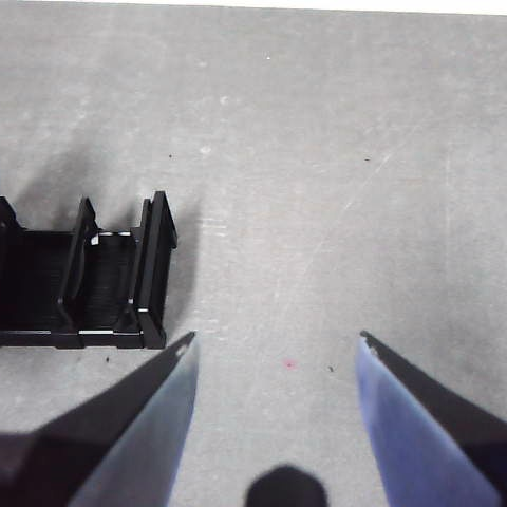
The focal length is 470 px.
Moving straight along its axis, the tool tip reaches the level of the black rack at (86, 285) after 28.5 cm.
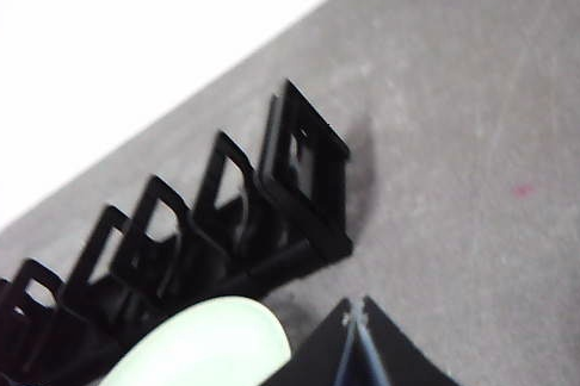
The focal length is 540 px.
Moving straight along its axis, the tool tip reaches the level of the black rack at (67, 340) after 28.9 cm.
